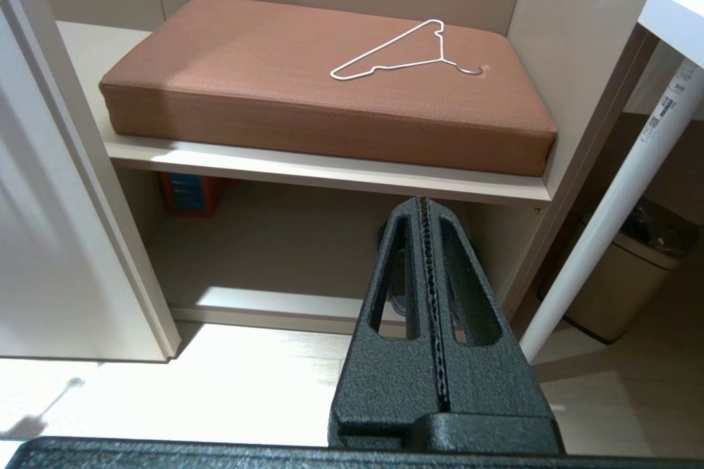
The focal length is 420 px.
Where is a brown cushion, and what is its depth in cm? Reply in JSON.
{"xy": [223, 82], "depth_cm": 61.1}
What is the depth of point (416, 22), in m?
0.89
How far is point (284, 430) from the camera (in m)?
0.76
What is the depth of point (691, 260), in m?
1.21
